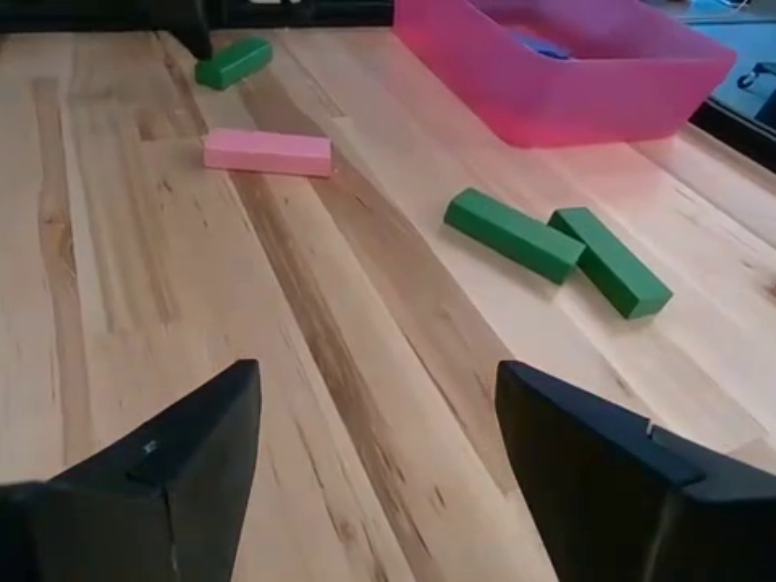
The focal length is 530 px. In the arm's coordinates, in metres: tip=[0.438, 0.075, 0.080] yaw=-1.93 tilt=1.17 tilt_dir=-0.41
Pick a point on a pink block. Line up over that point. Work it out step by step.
Pink block: at (240, 151)
Going straight down, the gripper lands at: (347, 547)
Error right in the picture ≈ -0.063 m
Error up in the picture ≈ 0.214 m
Picture right, in the arm's axes = (cos(yaw), sin(yaw)) = (cos(-1.93), sin(-1.93)) = (-0.352, -0.936)
Picture up, in the arm's axes = (-sin(yaw), cos(yaw)) = (0.936, -0.352)
Move = error right · picture right + error up · picture up = -0.063 · (-0.352, -0.936) + 0.214 · (0.936, -0.352) = (0.222, -0.016) m
New position = tip + move = (0.438, 0.075) + (0.222, -0.016) = (0.660, 0.059) m
Distance to move = √(0.222² + (-0.016)²) = 0.223 m
Lined up before the move (within 0.02 m)? 0.223 ≥ 0.02, so no
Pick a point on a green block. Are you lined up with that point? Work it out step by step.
Green block: at (513, 233)
Going straight down, the gripper lands at: (347, 547)
Error right in the picture ≈ 0.090 m
Error up in the picture ≈ 0.160 m
Picture right, in the arm's axes = (cos(yaw), sin(yaw)) = (cos(-1.93), sin(-1.93)) = (-0.352, -0.936)
Picture up, in the arm's axes = (-sin(yaw), cos(yaw)) = (0.936, -0.352)
Move = error right · picture right + error up · picture up = 0.090 · (-0.352, -0.936) + 0.160 · (0.936, -0.352) = (0.118, -0.141) m
New position = tip + move = (0.438, 0.075) + (0.118, -0.141) = (0.556, -0.066) m
Distance to move = √(0.118² + (-0.141)²) = 0.184 m
Lined up (within 0.02 m)? 0.184 ≥ 0.02, so no
